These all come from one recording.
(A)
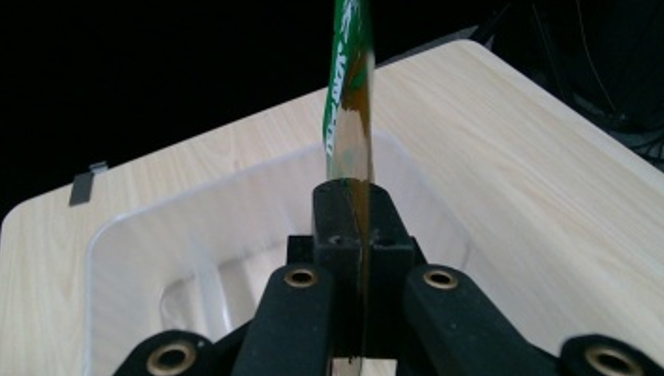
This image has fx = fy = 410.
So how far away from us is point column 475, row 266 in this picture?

about 34 cm

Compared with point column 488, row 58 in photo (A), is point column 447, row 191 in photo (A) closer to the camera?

yep

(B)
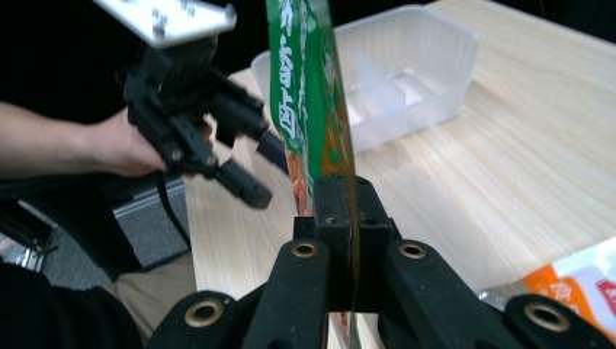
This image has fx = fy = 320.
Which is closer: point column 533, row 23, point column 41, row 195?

point column 41, row 195

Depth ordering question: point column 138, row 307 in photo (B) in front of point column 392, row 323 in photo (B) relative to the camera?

nope

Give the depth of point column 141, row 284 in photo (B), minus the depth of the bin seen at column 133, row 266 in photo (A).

10 cm

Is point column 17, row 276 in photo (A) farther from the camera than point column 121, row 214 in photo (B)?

nope

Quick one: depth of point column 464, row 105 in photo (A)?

about 47 cm

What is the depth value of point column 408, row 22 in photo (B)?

about 42 cm

